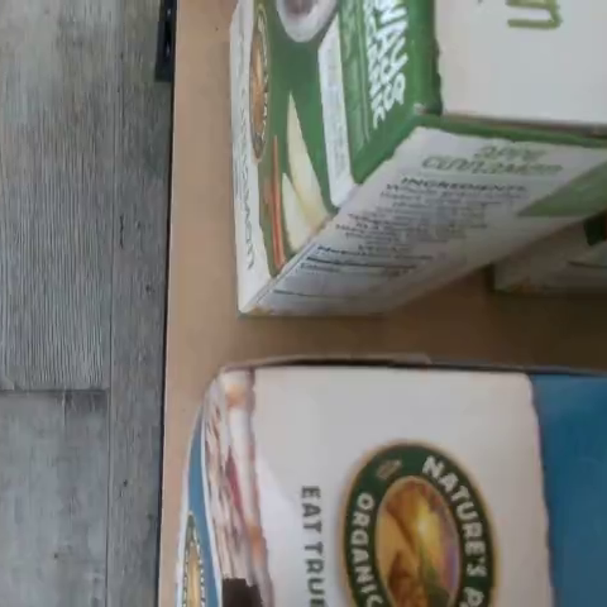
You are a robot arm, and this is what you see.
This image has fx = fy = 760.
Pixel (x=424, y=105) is 20.1 centimeters above the shelf.
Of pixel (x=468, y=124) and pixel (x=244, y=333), pixel (x=244, y=333) is lower.
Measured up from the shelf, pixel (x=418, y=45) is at 20.1 centimeters.
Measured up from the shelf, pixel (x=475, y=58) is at 20.1 centimeters.
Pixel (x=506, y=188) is 17.4 centimeters above the shelf.
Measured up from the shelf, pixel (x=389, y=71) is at 19.3 centimeters.
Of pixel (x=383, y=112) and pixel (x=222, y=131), pixel (x=222, y=131) is lower.
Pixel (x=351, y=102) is 17.3 centimeters above the shelf.
